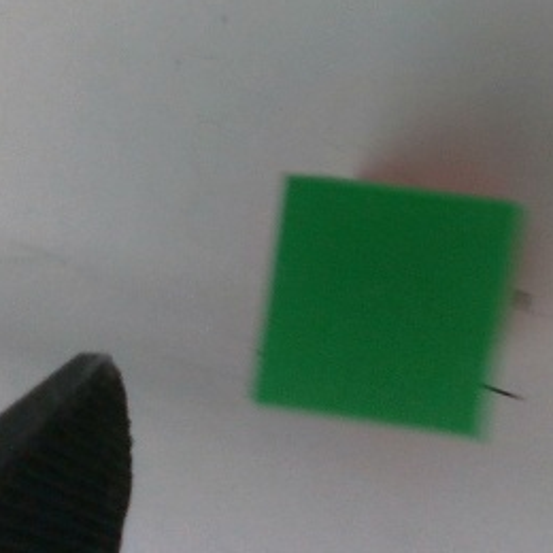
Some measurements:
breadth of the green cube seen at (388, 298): 5.1 cm
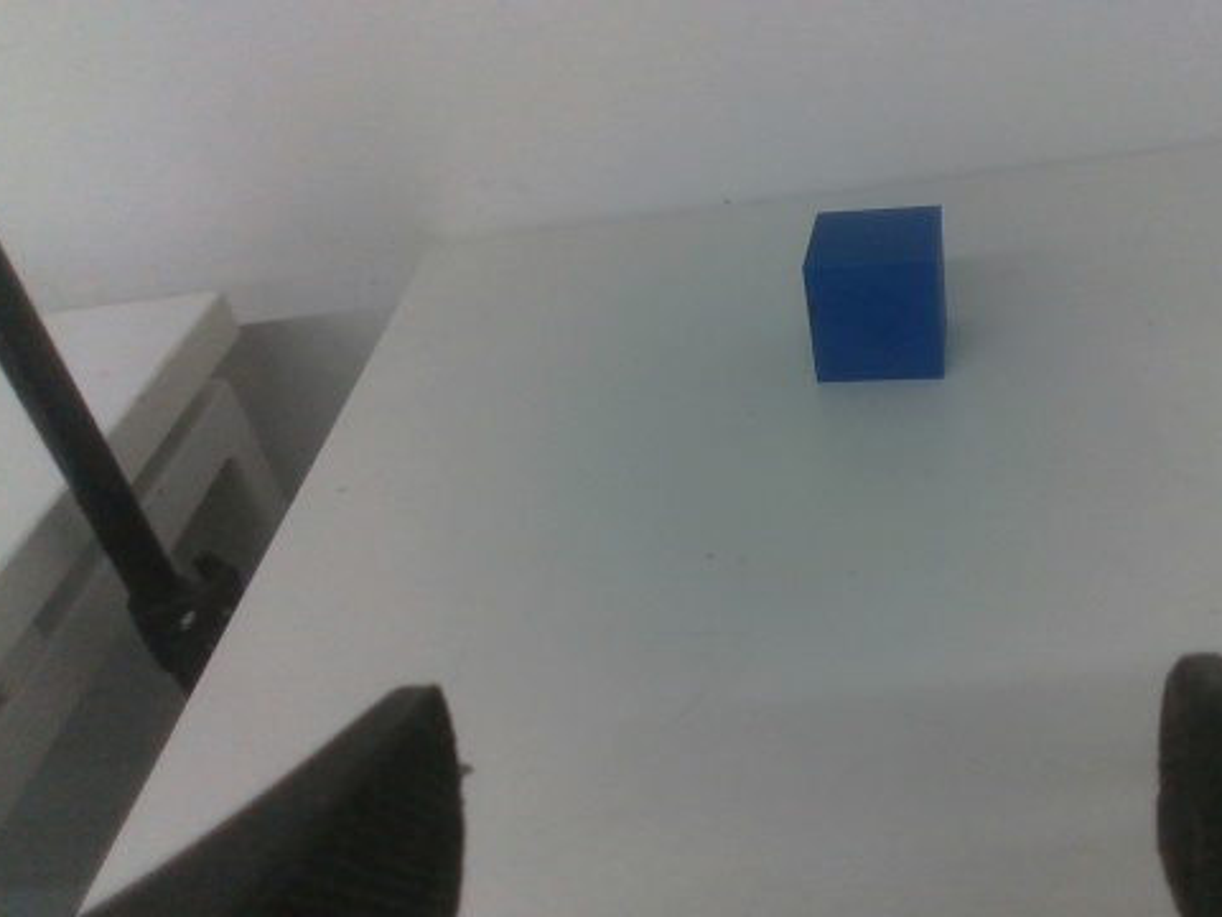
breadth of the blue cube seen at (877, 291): 4.9 cm
